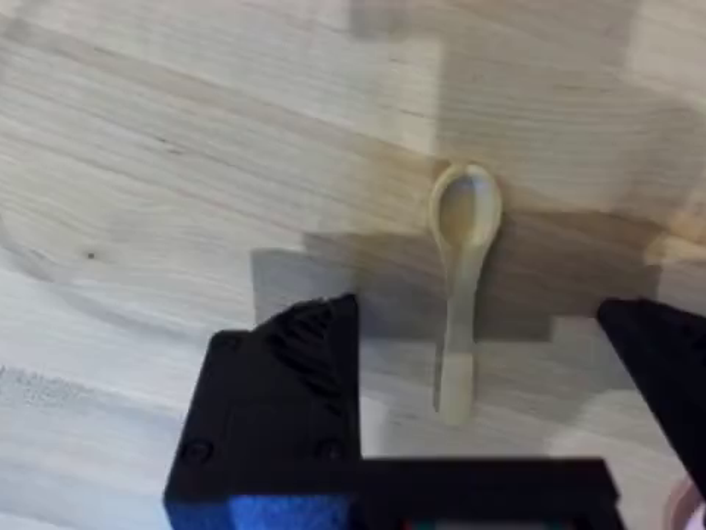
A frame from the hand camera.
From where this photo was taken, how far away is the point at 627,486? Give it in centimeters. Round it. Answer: 24cm
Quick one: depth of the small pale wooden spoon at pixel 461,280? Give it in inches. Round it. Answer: 8in
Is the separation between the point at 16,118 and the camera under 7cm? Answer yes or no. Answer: no
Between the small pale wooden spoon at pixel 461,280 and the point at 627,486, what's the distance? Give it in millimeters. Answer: 133mm
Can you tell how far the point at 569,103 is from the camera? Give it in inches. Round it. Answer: 7in
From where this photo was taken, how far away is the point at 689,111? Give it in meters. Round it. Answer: 0.17m
